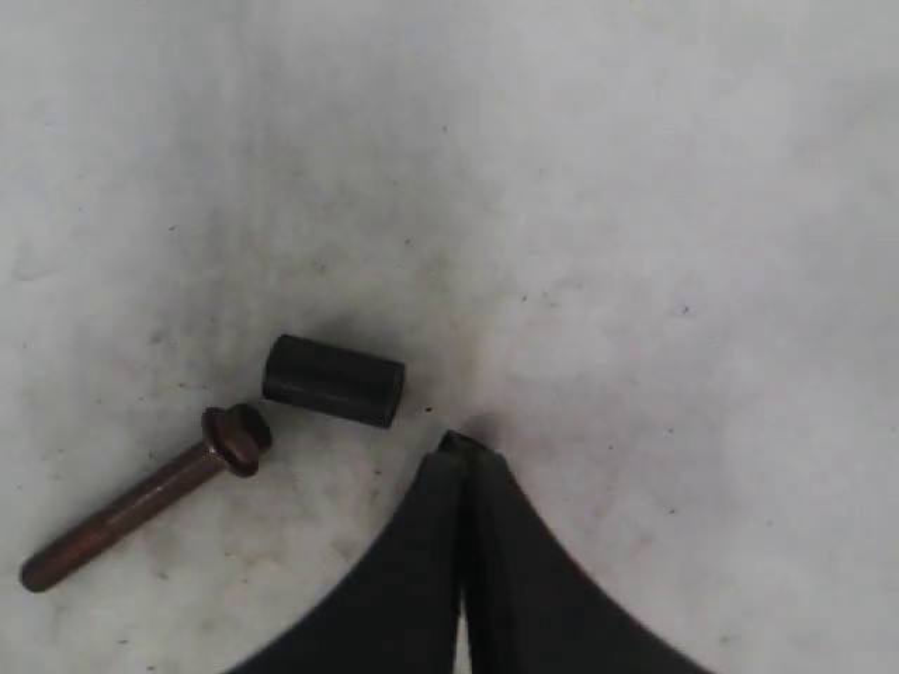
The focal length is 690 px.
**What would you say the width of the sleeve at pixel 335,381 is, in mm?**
17mm.

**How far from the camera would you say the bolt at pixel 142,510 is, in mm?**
180mm.

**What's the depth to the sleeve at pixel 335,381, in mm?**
178mm.

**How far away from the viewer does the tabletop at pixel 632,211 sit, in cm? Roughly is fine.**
20cm.

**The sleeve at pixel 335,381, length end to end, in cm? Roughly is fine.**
4cm.

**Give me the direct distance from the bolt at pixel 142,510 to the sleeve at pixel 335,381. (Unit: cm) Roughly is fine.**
6cm.

